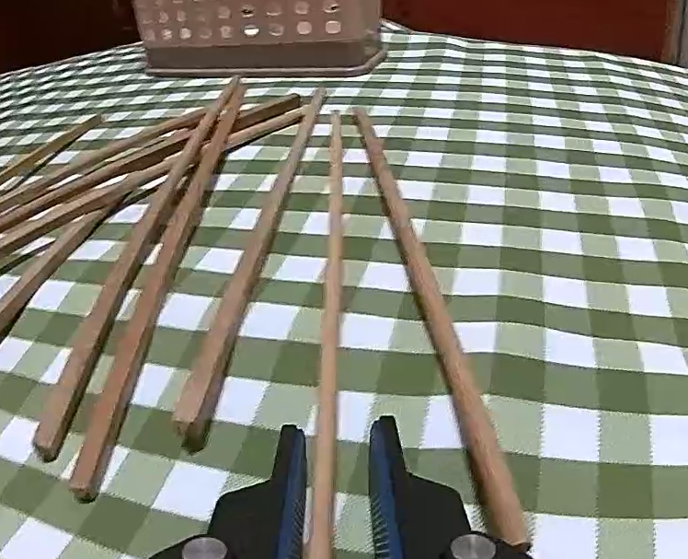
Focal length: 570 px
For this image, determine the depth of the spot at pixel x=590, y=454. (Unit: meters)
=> 0.120 meters
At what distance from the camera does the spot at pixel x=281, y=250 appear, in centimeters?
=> 19.7 centimeters
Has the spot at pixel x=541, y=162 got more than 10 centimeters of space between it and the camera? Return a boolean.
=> true
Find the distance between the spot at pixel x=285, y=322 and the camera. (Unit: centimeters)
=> 16.6 centimeters
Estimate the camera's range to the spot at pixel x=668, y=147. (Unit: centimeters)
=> 24.9 centimeters
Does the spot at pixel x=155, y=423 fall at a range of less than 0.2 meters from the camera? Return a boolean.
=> true
